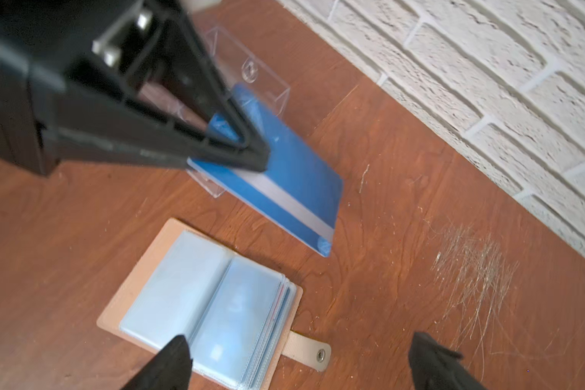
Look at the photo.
Q: Estimate how much forward motion is left before the fingertips draw level with the blue VIP credit card @ (296,193).
Options: 68 millimeters | 33 millimeters | 144 millimeters
A: 68 millimeters
Q: The gripper should point straight at the blue VIP credit card @ (296,193). How far must it move in each in-plane direction?
Options: left by 5 millimeters and down by 28 millimeters | left by 5 millimeters and up by 28 millimeters
A: left by 5 millimeters and up by 28 millimeters
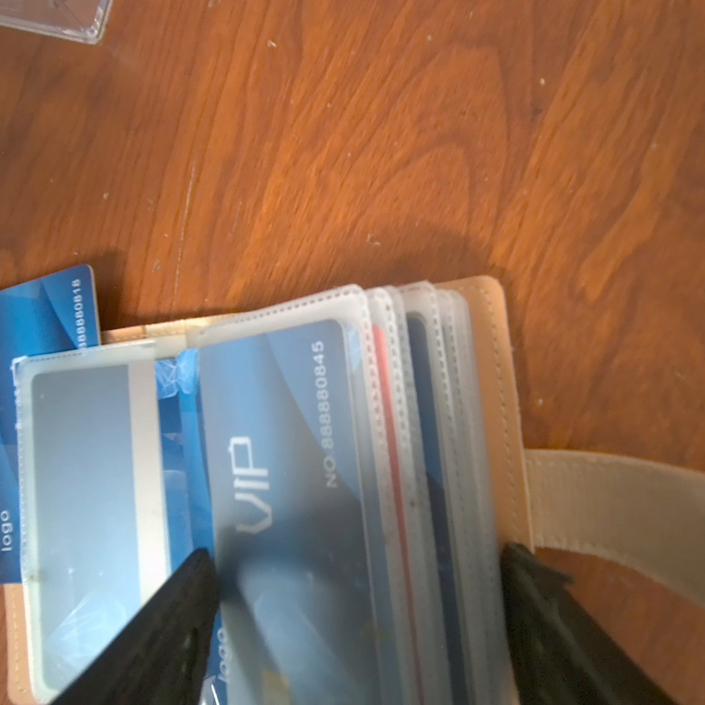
Q: Estimate how much forward motion is left before the fingertips draw level with the blue card @ (33,318).
Options: 75 millimeters | 32 millimeters | 49 millimeters
A: 49 millimeters
Q: The gripper should point straight at the blue card @ (33,318). How far must it move in each in-plane direction?
Options: left by 102 millimeters and up by 40 millimeters | right by 102 millimeters and down by 40 millimeters | right by 102 millimeters and up by 40 millimeters | left by 102 millimeters and down by 40 millimeters
A: left by 102 millimeters and up by 40 millimeters
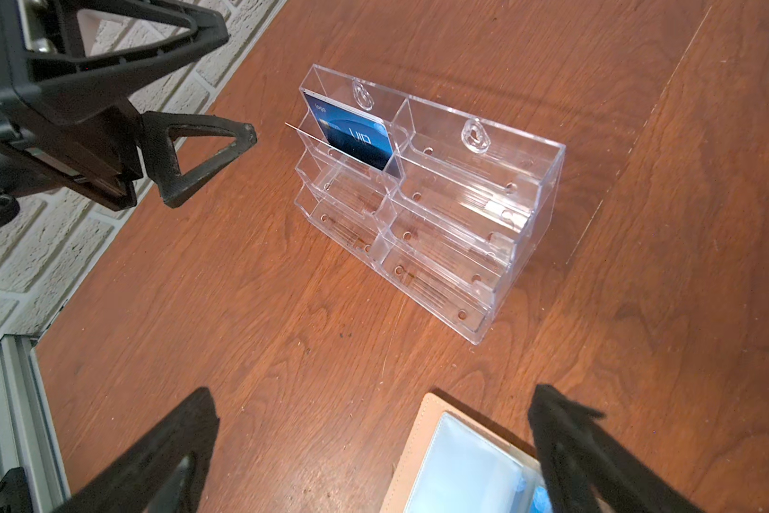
Q: Estimate how much forward motion is left before the fingertips draw level with the blue VIP credit card.
Options: 103 millimeters | 57 millimeters | 187 millimeters | 340 millimeters
A: 187 millimeters
Q: The gripper should point straight at the blue VIP credit card. How far must it move in each in-plane direction?
Options: left by 18 millimeters and down by 38 millimeters | left by 18 millimeters and up by 38 millimeters
A: left by 18 millimeters and up by 38 millimeters
